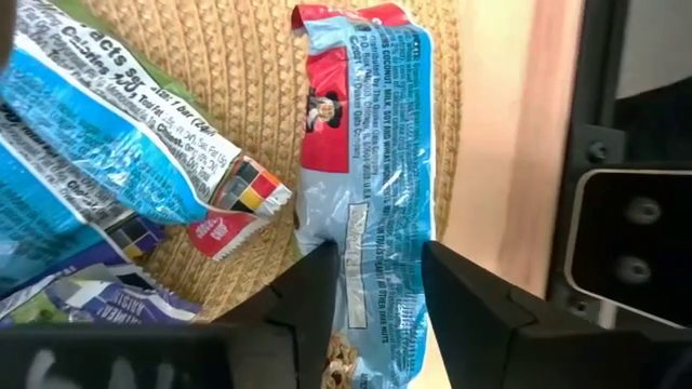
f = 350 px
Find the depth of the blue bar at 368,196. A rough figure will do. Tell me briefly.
It's roughly 9 centimeters from the lens.
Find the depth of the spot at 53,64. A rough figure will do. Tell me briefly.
It's roughly 9 centimeters from the lens.
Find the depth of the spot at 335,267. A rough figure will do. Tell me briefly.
It's roughly 9 centimeters from the lens.
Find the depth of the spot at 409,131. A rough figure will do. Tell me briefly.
It's roughly 9 centimeters from the lens.
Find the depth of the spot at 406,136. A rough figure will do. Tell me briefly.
It's roughly 9 centimeters from the lens.
